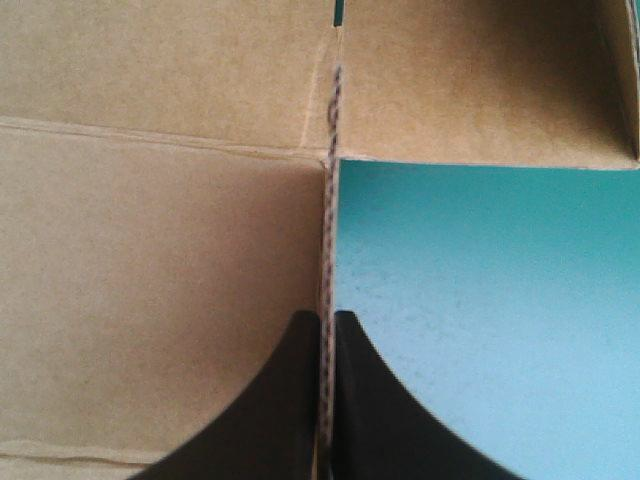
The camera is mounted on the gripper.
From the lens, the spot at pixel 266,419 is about 7.4 cm away.
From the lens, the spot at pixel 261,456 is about 6.4 cm away.
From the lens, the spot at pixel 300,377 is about 8.7 cm away.
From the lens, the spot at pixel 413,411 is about 7.8 cm away.
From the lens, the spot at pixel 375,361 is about 9.4 cm away.
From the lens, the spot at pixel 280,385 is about 8.4 cm away.
